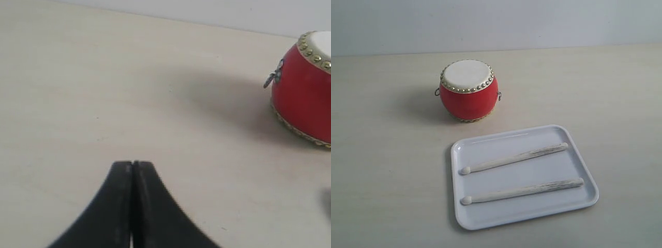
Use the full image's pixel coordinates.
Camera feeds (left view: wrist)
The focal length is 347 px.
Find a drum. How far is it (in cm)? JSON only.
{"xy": [321, 92], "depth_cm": 39.1}
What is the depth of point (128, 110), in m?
0.43
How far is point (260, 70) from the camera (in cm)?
56.9
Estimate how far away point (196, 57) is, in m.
0.58
